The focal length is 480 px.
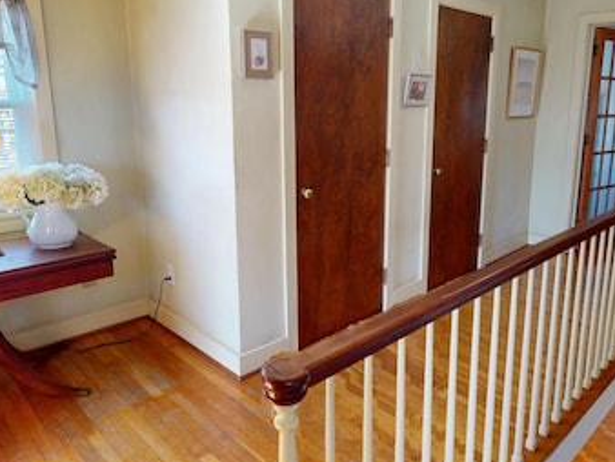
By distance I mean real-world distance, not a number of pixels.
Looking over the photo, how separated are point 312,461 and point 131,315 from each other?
5.35ft

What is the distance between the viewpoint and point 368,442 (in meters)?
1.19

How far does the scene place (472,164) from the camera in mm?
3441

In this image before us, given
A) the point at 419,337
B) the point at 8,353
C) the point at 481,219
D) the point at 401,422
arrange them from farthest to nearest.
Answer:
the point at 481,219
the point at 419,337
the point at 8,353
the point at 401,422

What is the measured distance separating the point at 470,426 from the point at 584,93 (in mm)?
3301

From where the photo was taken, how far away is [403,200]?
117 inches

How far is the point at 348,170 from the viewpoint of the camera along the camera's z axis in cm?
259

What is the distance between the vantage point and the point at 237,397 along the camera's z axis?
7.57 ft

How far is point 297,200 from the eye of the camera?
95.3 inches

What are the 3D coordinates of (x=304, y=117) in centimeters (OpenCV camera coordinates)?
(-1, -57, 234)

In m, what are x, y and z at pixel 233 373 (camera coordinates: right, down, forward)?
(-0.36, 0.70, 2.46)

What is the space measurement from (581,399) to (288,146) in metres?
1.78

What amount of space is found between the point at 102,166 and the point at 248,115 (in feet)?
3.64

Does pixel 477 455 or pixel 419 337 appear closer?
pixel 477 455

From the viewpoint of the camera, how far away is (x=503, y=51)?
11.3 feet

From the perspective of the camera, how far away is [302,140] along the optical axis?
236cm

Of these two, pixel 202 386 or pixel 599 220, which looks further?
pixel 202 386

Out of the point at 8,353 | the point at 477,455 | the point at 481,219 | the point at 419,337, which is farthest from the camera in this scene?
the point at 481,219

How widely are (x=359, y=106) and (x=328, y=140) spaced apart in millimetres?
282

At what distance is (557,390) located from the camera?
1971 millimetres

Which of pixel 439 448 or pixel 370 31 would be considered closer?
pixel 439 448

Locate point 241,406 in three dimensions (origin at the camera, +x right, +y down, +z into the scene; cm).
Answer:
(-29, 79, 224)

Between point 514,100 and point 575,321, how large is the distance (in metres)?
2.32
